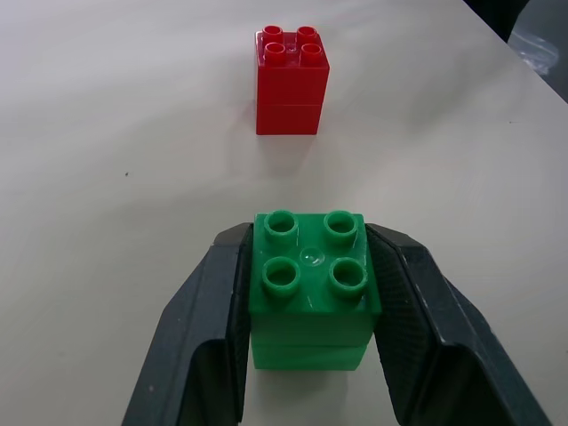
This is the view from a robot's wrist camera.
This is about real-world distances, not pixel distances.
Measured point to point, pixel [417, 100] and pixel [386, 326] are 0.18 m apart.
Measured point to point, pixel [209, 142] and pixel [314, 140] are 0.05 m apart.
Measured point to point, pixel [164, 335] and pixel [284, 312] are 0.03 m apart.
Depth-wise, of pixel [417, 100] and pixel [209, 142], the nearer is pixel [209, 142].
Seen from the camera, pixel [314, 140] lies further off than pixel [284, 312] by about 0.11 m.
From the camera's viewpoint, the closer of pixel [341, 393] and pixel [164, 335] is pixel [164, 335].
The distance from the camera to pixel [386, 326] is 0.08 m.
